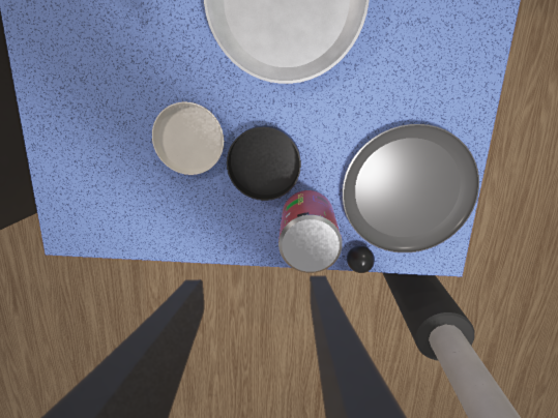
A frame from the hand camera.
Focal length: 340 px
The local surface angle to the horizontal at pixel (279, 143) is 0°.
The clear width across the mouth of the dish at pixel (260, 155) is 96 millimetres.
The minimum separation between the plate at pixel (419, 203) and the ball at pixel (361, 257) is 7 millimetres.
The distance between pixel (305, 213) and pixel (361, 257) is 135 millimetres.
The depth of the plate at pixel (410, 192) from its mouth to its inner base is 13 millimetres.
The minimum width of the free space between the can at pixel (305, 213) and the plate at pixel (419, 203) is 15 millimetres.
